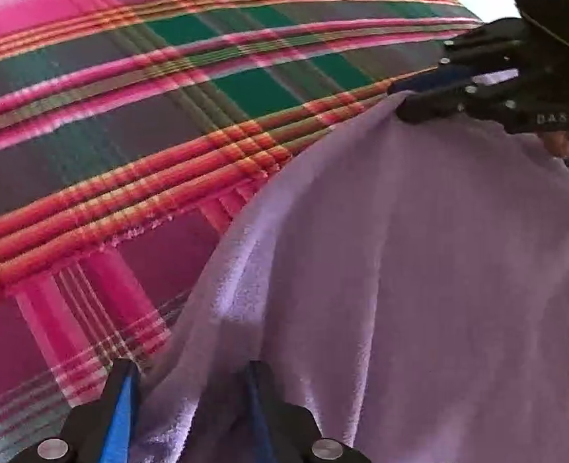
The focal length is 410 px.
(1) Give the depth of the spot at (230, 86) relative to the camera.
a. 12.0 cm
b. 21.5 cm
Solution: b
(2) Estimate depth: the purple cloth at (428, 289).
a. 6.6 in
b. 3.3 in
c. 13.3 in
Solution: a
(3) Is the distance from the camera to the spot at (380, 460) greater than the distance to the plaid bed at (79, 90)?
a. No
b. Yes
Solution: a
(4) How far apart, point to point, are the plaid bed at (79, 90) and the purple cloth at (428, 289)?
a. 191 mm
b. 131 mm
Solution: a
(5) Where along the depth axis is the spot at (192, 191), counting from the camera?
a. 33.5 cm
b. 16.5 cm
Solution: b
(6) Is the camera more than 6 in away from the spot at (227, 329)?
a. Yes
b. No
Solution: b
